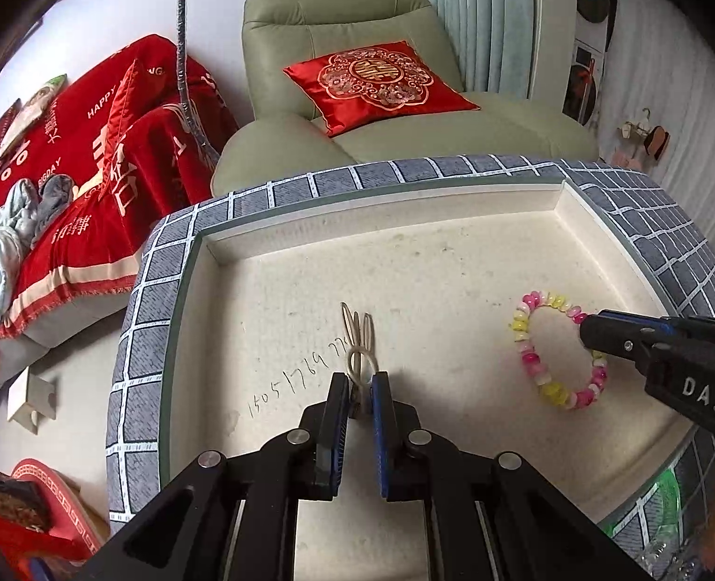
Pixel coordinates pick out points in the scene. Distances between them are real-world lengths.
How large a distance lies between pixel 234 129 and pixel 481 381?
4.603 ft

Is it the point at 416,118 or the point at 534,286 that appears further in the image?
the point at 416,118

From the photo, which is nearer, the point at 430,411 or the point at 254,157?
the point at 430,411

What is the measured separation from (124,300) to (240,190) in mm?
773

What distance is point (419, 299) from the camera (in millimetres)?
160

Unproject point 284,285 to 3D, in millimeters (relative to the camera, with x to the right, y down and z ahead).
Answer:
(-45, -3, 175)

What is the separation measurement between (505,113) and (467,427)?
0.823 meters

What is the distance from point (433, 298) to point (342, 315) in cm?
5.2

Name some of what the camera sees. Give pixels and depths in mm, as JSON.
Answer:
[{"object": "cream tray", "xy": [451, 207], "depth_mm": 194}, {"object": "small gold rabbit-shaped pin", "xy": [358, 343], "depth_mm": 144}]

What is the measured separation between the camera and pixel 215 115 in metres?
0.878

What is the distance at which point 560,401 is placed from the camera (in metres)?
0.107

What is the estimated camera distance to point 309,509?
0.097 m

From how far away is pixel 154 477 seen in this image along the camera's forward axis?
0.337ft

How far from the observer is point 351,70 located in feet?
1.996

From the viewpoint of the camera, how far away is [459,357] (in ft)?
0.445

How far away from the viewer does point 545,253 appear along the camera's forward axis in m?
0.177

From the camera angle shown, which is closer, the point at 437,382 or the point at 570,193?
the point at 437,382

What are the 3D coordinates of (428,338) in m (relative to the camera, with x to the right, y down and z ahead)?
(0.037, 0.024, 0.144)
